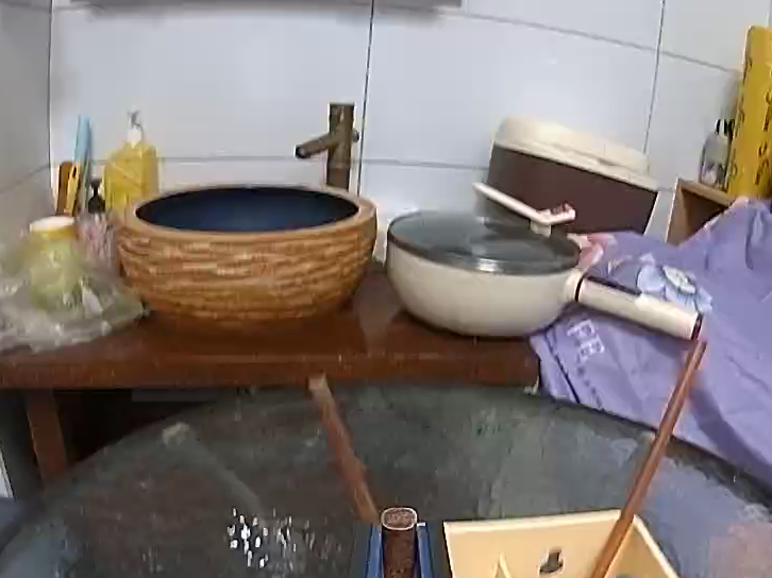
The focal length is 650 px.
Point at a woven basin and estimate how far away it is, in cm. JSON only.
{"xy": [230, 257], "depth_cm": 77.3}
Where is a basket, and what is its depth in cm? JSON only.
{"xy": [531, 559], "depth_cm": 32.1}
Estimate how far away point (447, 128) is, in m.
1.175
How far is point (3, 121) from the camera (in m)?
0.815
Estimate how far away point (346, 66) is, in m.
1.090
